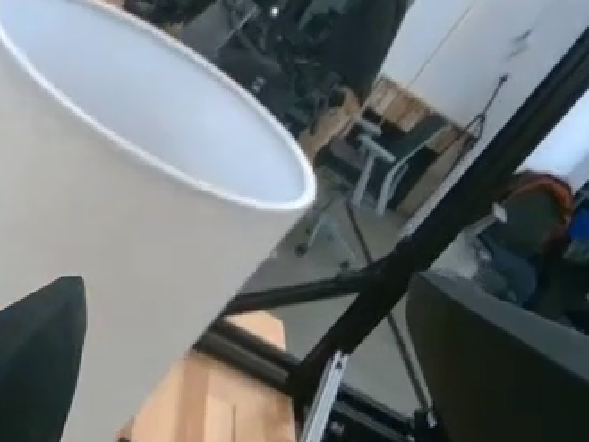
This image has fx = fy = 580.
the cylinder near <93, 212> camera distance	18 centimeters
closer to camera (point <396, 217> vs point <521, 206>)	point <521, 206>
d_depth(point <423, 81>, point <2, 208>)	450 centimeters
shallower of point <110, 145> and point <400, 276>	point <110, 145>
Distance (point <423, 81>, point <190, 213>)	473 centimeters
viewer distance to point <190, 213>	19 centimeters
